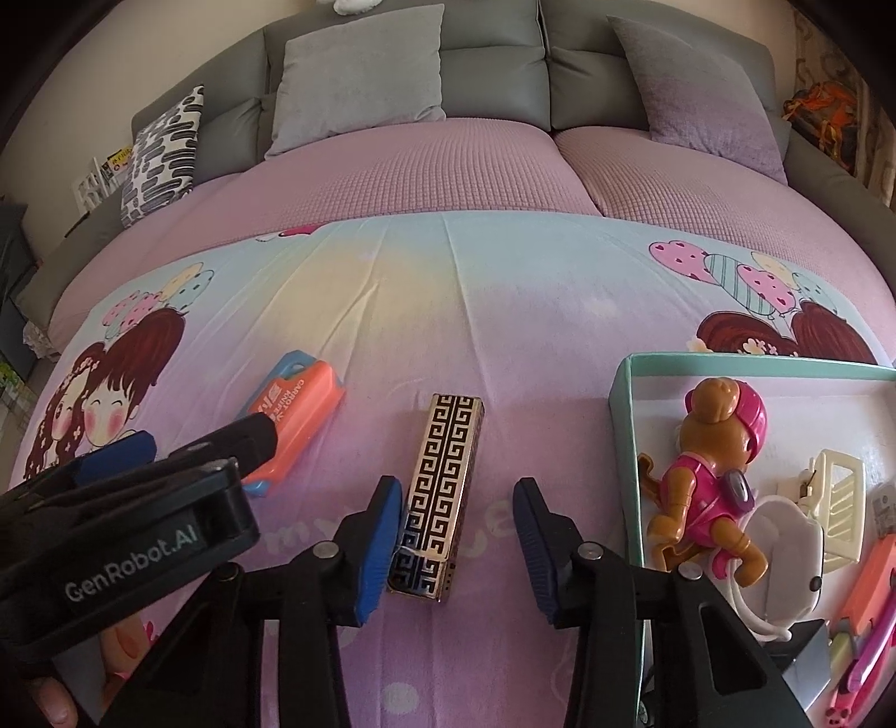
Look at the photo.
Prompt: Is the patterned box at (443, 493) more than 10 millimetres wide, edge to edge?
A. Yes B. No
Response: A. Yes

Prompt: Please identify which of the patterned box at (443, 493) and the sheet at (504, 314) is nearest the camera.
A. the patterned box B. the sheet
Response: A. the patterned box

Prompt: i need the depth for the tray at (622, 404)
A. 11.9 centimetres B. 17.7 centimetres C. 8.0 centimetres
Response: A. 11.9 centimetres

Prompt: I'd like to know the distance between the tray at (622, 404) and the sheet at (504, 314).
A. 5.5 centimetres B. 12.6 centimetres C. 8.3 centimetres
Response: C. 8.3 centimetres

